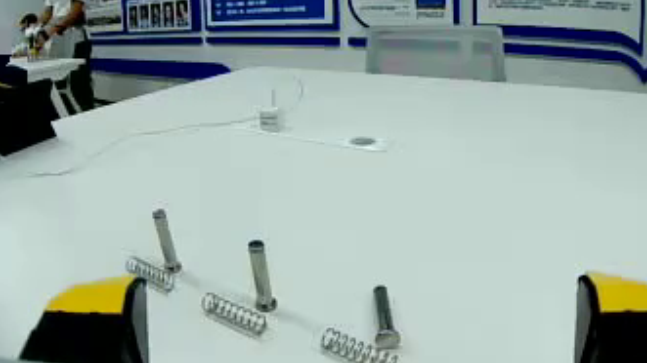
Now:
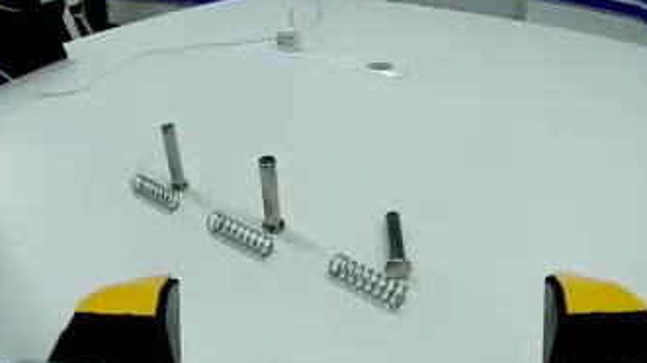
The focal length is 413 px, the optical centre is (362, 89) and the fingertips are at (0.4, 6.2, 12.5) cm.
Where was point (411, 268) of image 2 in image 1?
[400, 338]
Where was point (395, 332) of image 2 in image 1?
out of view
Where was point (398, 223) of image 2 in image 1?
[386, 297]
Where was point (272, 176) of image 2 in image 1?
[262, 260]
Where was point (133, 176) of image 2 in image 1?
[128, 258]
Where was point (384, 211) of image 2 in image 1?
[371, 286]
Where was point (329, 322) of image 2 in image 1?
out of view
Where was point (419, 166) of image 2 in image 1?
[404, 238]
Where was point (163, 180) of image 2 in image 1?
[157, 262]
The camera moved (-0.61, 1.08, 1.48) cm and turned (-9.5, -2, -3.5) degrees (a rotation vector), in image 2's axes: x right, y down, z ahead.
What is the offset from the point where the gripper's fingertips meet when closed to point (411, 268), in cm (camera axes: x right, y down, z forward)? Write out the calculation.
In image 1: (400, 338)
Lens distortion: too large to triangulate
Depth ≈ 24.0 cm
Right of the camera ≈ 3.0 cm
Down from the camera ≈ 11.2 cm
Offset = (right, down, depth) - fingertips = (3.0, 11.2, 24.0) - (0.4, 6.2, 12.5) = (2.6, 5.0, 11.5) cm
Between the fingers? no
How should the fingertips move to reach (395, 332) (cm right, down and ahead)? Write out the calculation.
In image 1: out of view, so can't triangulate
Depth ≈ 20.0 cm
Right of the camera ≈ 1.8 cm
Down from the camera ≈ 13.5 cm
Offset = (right, down, depth) - fingertips = (1.8, 13.5, 20.0) - (0.4, 6.2, 12.5) = (1.4, 7.3, 7.5) cm
Between the fingers? no
